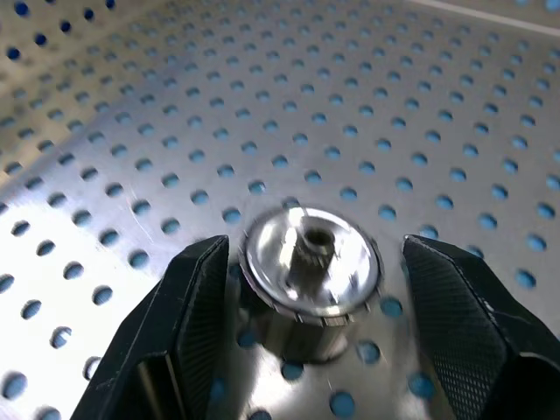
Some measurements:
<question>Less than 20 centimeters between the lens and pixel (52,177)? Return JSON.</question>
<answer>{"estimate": true}</answer>
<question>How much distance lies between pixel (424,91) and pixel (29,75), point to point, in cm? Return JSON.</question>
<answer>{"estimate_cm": 20.3}</answer>
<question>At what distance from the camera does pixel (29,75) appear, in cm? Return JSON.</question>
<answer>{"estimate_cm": 17.7}</answer>
